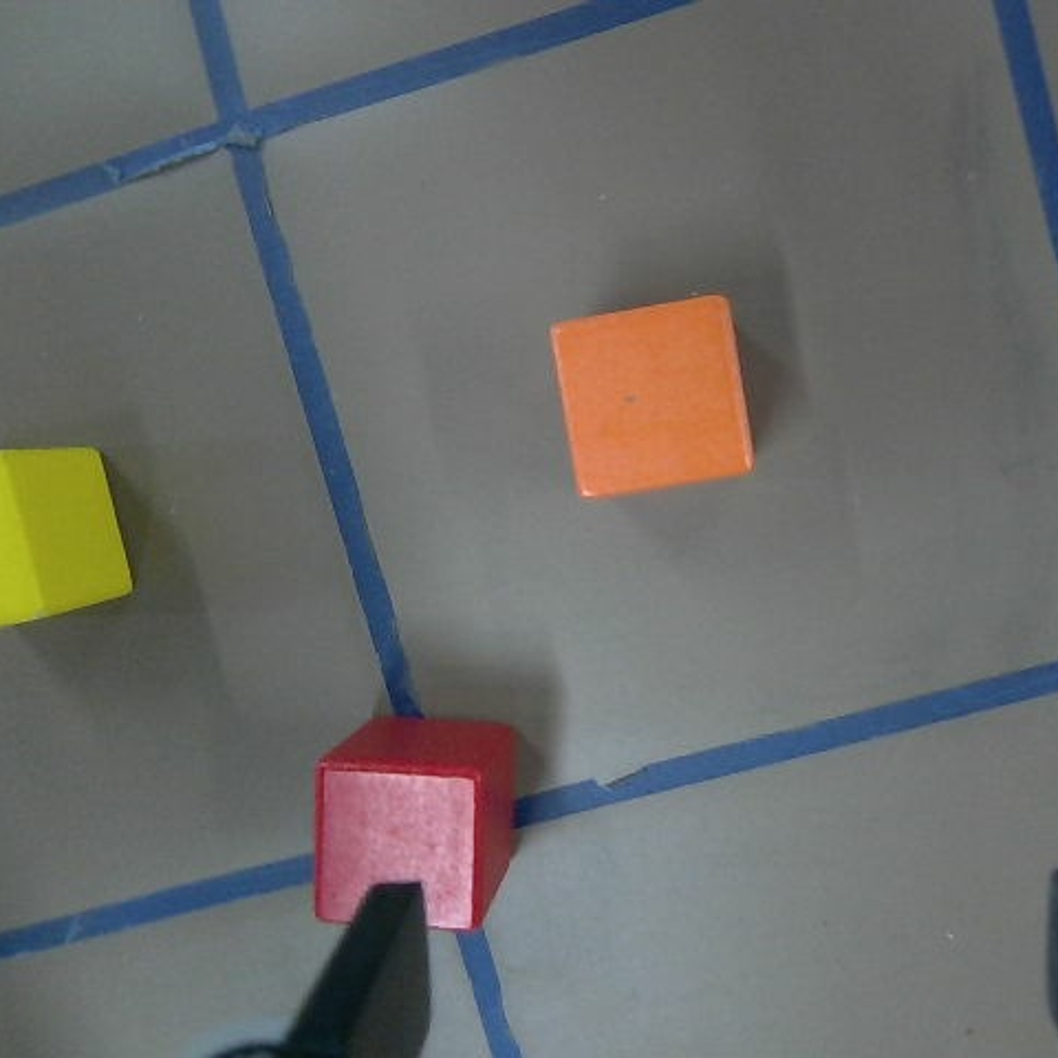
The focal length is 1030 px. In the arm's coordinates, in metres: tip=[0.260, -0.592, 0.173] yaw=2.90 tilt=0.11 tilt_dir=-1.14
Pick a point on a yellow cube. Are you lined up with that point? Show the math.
Yellow cube: pixel (36, 549)
Spot straight below the gripper: (730, 692)
Gap right in the picture ≈ -0.200 m
Gap up in the picture ≈ 0.054 m
Picture right, in the arm's axes = (cos(yaw), sin(yaw)) = (cos(2.90), sin(2.90)) = (-0.971, 0.239)
Picture up, in the arm's axes = (-sin(yaw), cos(yaw)) = (-0.239, -0.971)
Move = gap right · picture right + gap up · picture up = -0.200 · (-0.971, 0.239) + 0.054 · (-0.239, -0.971) = (0.181, -0.100) m
Target = tip + move = (0.260, -0.592) + (0.181, -0.100) = (0.441, -0.692) m
Length of the move = √(0.181² + (-0.100)²) = 0.207 m
Lined up (within 0.02 m)? 0.207 ≥ 0.02, so no
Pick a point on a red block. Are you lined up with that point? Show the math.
Red block: pixel (413, 792)
Spot straight below the gripper: (730, 692)
Gap right in the picture ≈ -0.090 m
Gap up in the picture ≈ -0.018 m
Picture right, in the arm's axes = (cos(yaw), sin(yaw)) = (cos(2.90), sin(2.90)) = (-0.971, 0.239)
Picture up, in the arm's axes = (-sin(yaw), cos(yaw)) = (-0.239, -0.971)
Move = gap right · picture right + gap up · picture up = -0.090 · (-0.971, 0.239) + (-0.018) · (-0.239, -0.971) = (0.092, -0.004) m
Target = tip + move = (0.260, -0.592) + (0.092, -0.004) = (0.352, -0.596) m
Length of the move = √(0.092² + (-0.004)²) = 0.092 m
Lined up (within 0.02 m)? 0.092 ≥ 0.02, so no
